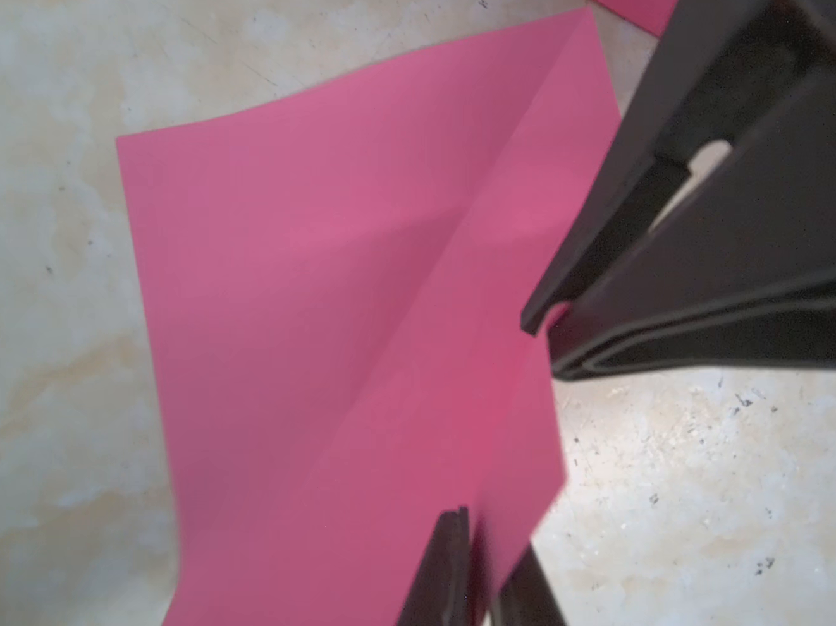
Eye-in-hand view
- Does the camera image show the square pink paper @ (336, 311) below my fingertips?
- No.
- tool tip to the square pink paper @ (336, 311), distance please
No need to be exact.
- The separation between the fingertips and the square pink paper @ (336, 311) measures 0.09 m.
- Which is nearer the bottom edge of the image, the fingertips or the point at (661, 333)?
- The fingertips are closer to the bottom edge than the point at (661, 333).
